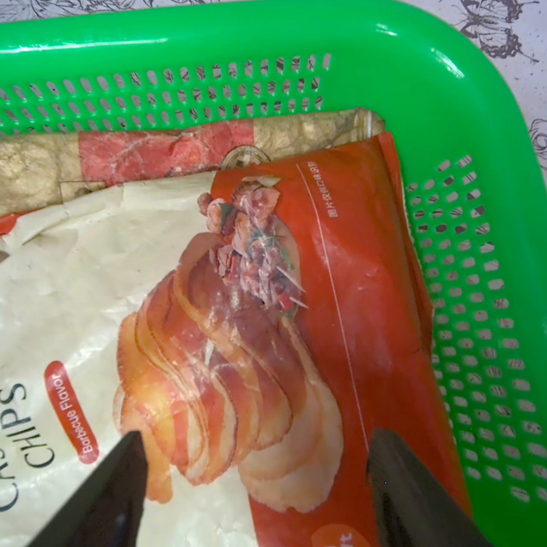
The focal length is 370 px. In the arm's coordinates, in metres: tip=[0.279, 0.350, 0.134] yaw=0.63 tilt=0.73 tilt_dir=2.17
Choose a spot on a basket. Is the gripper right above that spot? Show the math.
Basket: pixel (181, 66)
Going straight down, the gripper lands at: (259, 418)
Error right in the image ≈ -0.036 m
Error up in the image ≈ 0.135 m
Image right, in the arm's axes = (cos(yaw), sin(yaw)) = (cos(0.63), sin(0.63)) = (0.808, 0.589)
Image up, in the arm's axes = (-sin(yaw), cos(yaw)) = (-0.589, 0.808)
Move = error right × image right + error up × image up = -0.036 × (0.808, 0.589) + 0.135 × (-0.589, 0.808) = (-0.109, 0.088) m
Goal = tip + move = (0.279, 0.350) + (-0.109, 0.088) = (0.170, 0.438) m
Length of the move = √((-0.109)² + 0.088²) = 0.140 m
Lined up (within 0.02 m)? 0.140 ≥ 0.02, so no
